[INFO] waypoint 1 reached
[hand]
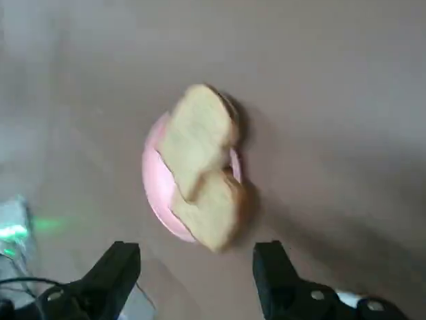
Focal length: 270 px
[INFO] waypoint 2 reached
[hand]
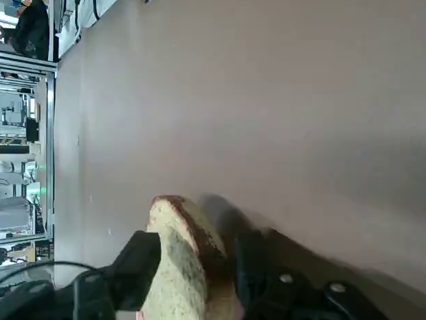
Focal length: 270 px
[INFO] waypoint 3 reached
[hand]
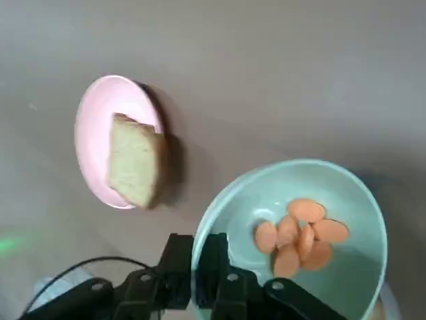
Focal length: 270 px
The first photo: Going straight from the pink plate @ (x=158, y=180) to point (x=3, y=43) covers one hundred twelve centimetres.
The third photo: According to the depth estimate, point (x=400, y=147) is twenty-two centimetres from the camera.
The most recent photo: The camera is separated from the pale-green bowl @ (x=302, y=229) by eighteen centimetres.
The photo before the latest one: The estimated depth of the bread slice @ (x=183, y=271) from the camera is sixteen centimetres.
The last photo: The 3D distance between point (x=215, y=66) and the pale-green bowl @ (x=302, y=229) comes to twenty-two centimetres.
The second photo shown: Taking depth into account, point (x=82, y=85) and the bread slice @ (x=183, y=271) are seventy centimetres apart.
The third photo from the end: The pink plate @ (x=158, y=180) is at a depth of forty-six centimetres.
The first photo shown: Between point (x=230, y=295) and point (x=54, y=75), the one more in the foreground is point (x=230, y=295).
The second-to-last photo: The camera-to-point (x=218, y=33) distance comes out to twenty-two centimetres.
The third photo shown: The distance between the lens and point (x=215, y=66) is thirty-two centimetres.
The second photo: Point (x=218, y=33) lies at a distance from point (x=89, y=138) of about fifty-two centimetres.
